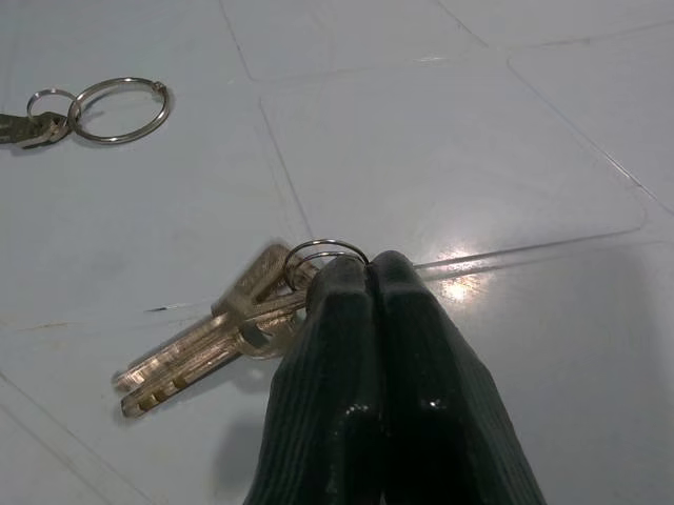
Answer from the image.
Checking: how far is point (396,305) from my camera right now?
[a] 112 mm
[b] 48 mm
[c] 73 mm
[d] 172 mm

c

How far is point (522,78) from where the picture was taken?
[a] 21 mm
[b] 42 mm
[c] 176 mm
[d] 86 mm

c

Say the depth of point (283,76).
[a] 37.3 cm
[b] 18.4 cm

b

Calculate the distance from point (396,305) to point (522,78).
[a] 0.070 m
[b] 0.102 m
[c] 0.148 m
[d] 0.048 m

c

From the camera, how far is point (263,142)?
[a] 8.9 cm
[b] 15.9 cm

b

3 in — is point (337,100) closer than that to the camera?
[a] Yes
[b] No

b

